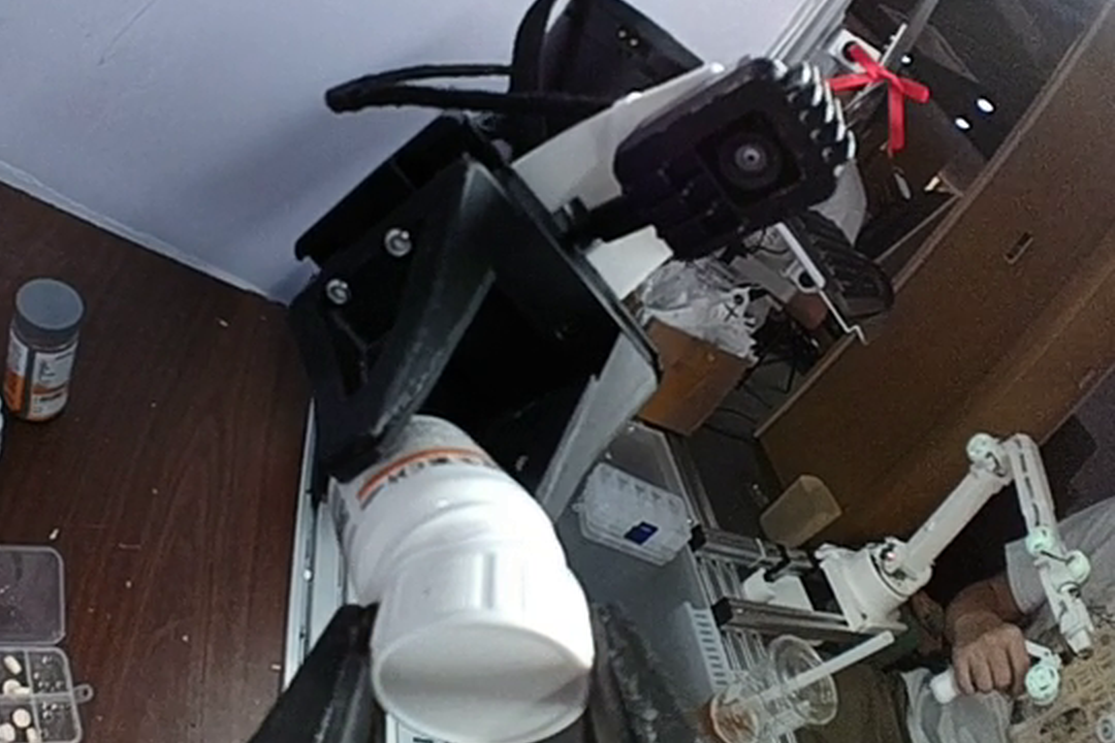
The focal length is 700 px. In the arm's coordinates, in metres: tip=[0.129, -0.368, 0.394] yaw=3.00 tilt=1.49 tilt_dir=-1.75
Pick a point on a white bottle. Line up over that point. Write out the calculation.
White bottle: at (484, 651)
Going straight down, the gripper lands at: (481, 641)
Gap right in the image ≈ -0.009 m
Gap up in the image ≈ -0.012 m
Image right, in the arm's axes = (cos(yaw), sin(yaw)) = (cos(3.00), sin(3.00)) = (-0.990, 0.141)
Image up, in the arm's axes = (-sin(yaw), cos(yaw)) = (-0.141, -0.990)
Move = gap right × image right + gap up × image up = -0.009 × (-0.990, 0.141) + (-0.012) × (-0.141, -0.990) = (0.011, 0.011) m
Goal = tip + move = (0.129, -0.368) + (0.011, 0.011) = (0.140, -0.357) m
Length of the move = √(0.011² + 0.011²) = 0.016 m
Already lined up (within 0.02 m)? 0.016 < 0.02, so yes
